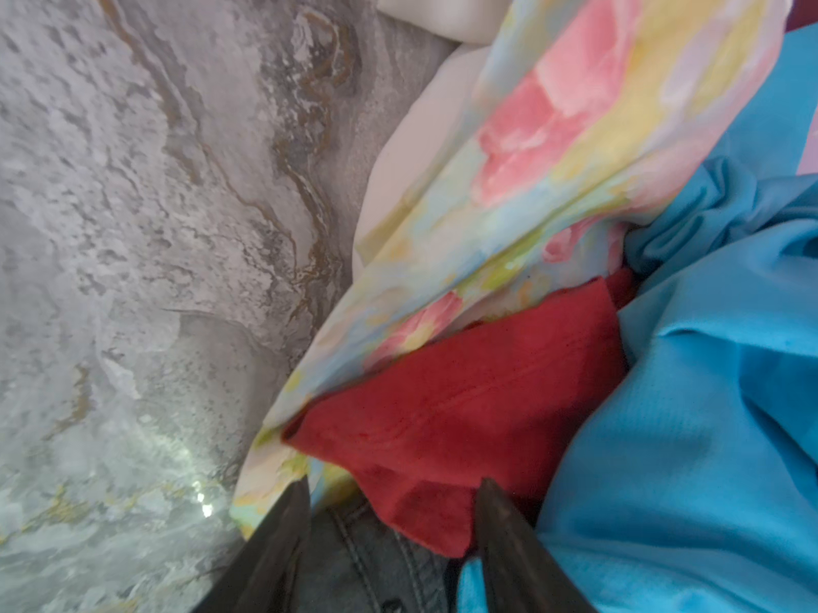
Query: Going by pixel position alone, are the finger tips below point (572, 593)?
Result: No.
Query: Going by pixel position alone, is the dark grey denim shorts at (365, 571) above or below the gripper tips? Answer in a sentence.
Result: The dark grey denim shorts at (365, 571) appears below the gripper tips in the image.
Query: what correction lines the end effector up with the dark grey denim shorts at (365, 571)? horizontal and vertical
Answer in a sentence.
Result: The alignment correction needed for the dark grey denim shorts at (365, 571) in the tool frame is 0.4 in left and 2.2 in down.
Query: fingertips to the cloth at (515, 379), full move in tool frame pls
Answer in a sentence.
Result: Seen from the gripper's frame, the fingertips reach the cloth at (515, 379) by moving 1.9 in right, 0.2 in up and 1.7 in forward.
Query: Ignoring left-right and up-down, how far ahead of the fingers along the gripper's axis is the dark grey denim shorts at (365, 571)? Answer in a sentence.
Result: Along the tool axis, the dark grey denim shorts at (365, 571) sit beyond the tool tip by 0.5 in.
